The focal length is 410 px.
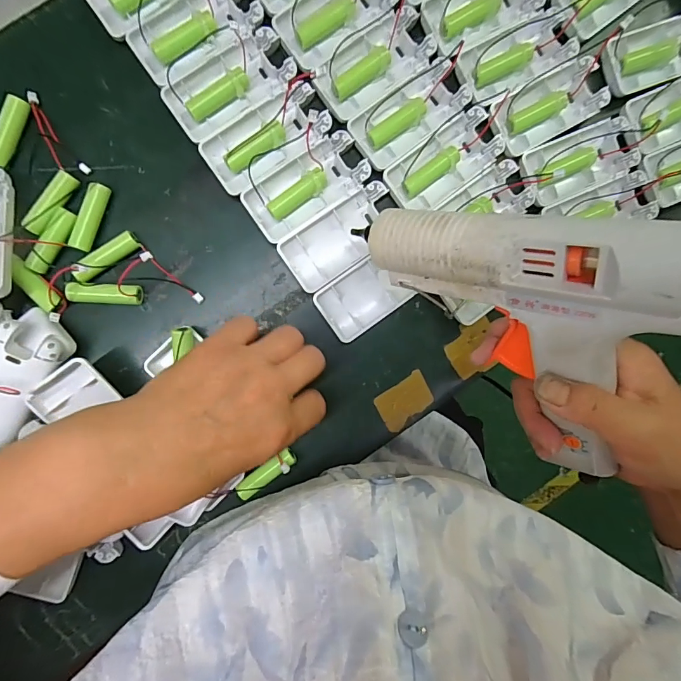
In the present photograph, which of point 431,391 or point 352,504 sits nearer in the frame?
point 352,504

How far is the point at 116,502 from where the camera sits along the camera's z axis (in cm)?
19.2

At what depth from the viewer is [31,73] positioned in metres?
0.296

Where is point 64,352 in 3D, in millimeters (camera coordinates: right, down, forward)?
(-194, 9, 289)

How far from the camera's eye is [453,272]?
0.762ft

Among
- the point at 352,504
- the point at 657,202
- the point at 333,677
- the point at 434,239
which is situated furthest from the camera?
the point at 657,202

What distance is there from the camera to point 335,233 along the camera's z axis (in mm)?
324

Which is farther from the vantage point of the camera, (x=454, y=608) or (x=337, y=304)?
(x=337, y=304)

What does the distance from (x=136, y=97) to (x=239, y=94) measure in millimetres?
76

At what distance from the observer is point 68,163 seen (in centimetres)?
29.9

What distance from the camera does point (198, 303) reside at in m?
0.314

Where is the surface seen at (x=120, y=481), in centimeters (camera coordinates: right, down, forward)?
(-10.2, 6.6, 19.2)

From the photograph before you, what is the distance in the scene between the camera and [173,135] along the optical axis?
0.301m

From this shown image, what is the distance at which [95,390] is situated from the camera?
0.933ft

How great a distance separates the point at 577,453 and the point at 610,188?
22.0 cm

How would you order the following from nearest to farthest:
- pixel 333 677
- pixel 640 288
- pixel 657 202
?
pixel 333 677
pixel 640 288
pixel 657 202

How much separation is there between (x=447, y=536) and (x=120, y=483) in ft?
0.524

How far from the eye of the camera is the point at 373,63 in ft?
1.000

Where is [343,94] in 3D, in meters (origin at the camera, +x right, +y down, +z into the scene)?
(0.003, -0.184, 0.308)

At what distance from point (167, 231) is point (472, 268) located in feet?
0.745

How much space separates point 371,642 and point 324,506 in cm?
6.6

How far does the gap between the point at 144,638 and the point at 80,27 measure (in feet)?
1.275

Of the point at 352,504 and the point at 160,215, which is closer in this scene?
the point at 352,504
